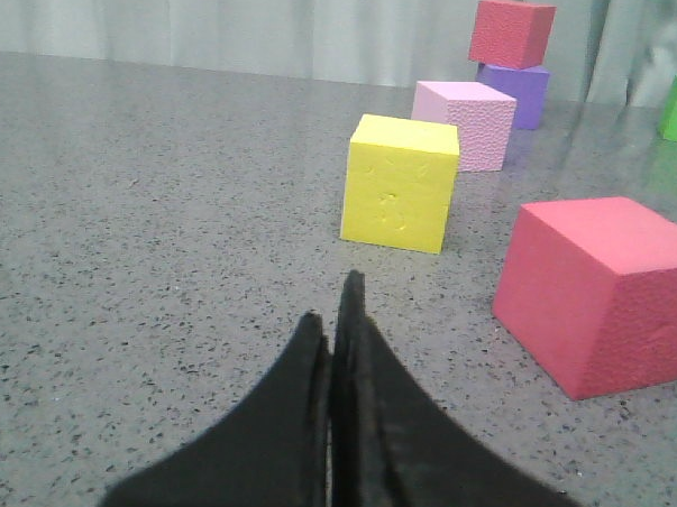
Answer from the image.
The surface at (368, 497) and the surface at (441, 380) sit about 6.4in from each other.
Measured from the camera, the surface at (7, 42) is 28.1in away.
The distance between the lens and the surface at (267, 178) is 15.9in.
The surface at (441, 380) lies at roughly 8.9in from the camera.
